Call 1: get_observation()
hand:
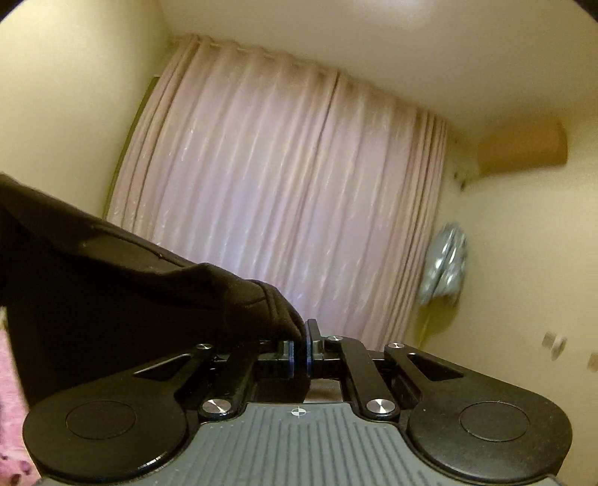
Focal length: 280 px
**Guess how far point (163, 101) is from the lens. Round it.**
About 1.4 m.

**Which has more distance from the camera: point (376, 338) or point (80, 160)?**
Point (376, 338).

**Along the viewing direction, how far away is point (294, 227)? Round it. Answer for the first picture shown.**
About 1.5 m.

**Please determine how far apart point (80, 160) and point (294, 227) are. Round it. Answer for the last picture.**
About 1.2 m.

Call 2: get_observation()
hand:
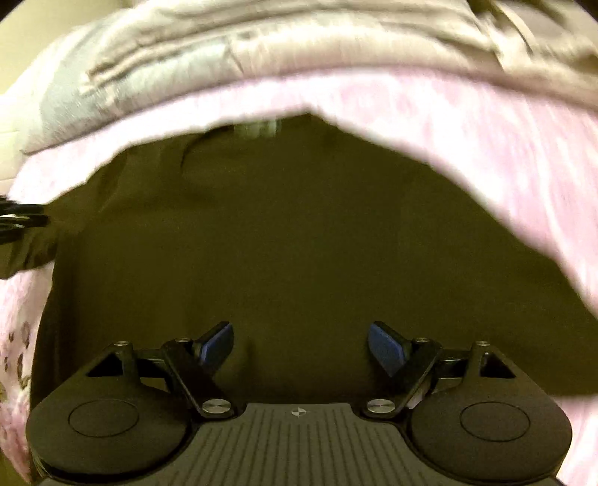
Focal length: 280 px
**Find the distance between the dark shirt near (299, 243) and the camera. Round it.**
About 0.2 m.

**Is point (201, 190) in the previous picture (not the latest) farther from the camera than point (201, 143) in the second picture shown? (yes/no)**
Yes.

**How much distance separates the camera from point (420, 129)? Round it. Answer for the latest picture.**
About 0.3 m.

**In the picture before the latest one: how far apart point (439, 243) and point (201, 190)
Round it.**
About 1.4 m.

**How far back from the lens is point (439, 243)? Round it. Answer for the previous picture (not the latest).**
About 1.5 m.

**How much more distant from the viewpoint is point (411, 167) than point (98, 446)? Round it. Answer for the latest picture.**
About 0.2 m.

